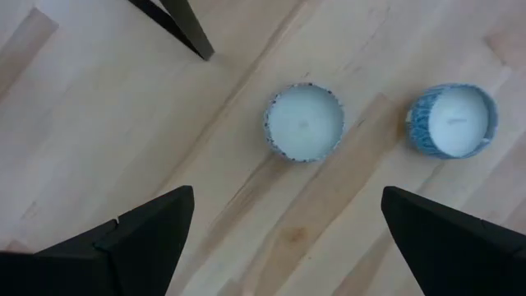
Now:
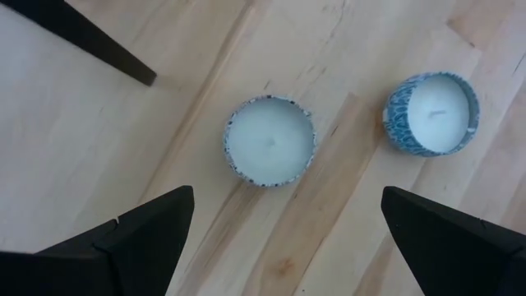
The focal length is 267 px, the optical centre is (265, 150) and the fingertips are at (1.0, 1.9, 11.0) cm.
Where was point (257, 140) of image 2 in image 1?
[294, 120]
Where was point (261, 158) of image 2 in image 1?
[295, 136]
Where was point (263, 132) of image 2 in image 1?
[300, 114]
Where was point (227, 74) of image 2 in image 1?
[274, 59]
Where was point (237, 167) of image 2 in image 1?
[273, 140]
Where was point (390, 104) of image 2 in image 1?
[415, 107]
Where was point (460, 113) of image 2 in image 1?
[479, 123]
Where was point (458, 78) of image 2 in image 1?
[482, 92]
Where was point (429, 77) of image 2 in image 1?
[455, 87]
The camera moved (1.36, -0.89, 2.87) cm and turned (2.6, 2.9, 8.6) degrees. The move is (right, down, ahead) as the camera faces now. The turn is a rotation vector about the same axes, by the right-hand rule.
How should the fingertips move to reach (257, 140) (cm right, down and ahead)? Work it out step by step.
Match in image 1: (294, 120)
Lens distortion: small
Corrected for the turn = (294, 120) rotated by (-2.6, -2.9, -8.6) degrees = (276, 129)
Disparity in x = 276 - 257 = 19 px
Pixels from centre = 276 - 265 = 11 px
Depth = (focal length × move right - pixels from centre × move ahead) / disparity = (267 × 1.36 - 11 × 2.87) / 19 = (363.12 - 31.57) / 19 = 331.55 / 19 = 17.4 cm
Right of the camera = (x - centre x) × depth / focal length = (257 - 265) × 17.4 / 267 = -0.5 cm
Down from the camera = (y - centre y) × depth / focal length = (140 - 150) × 17.4 / 267 = -0.7 cm
From the fingertips = (right, down, depth) - fingertips = (-0.5, -0.7, 17.4) - (1.0, 1.9, 11.0) = (-1.5, -2.6, 6.4) cm
Between the fingers? no
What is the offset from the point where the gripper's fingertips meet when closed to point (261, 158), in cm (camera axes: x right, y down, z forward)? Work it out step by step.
Match in image 1: (295, 136)
Lens distortion: small
Corrected for the turn = (295, 136) rotated by (-2.6, -2.9, -8.6) degrees = (280, 145)
Disparity in x = 280 - 261 = 19 px
Pixels from centre = 280 - 265 = 15 px
Depth = (focal length × move right - pixels from centre × move ahead) / disparity = (267 × 1.36 - 15 × 2.87) / 19 = (363.12 - 43.05) / 19 = 320.07 / 19 = 16.8 cm
Right of the camera = (x - centre x) × depth / focal length = (261 - 265) × 16.8 / 267 = -0.3 cm
Down from the camera = (y - centre y) × depth / focal length = (158 - 150) × 16.8 / 267 = 0.5 cm
From the fingertips = (right, down, depth) - fingertips = (-0.3, 0.5, 16.8) - (1.0, 1.9, 11.0) = (-1.3, -1.4, 5.8) cm
Between the fingers? no
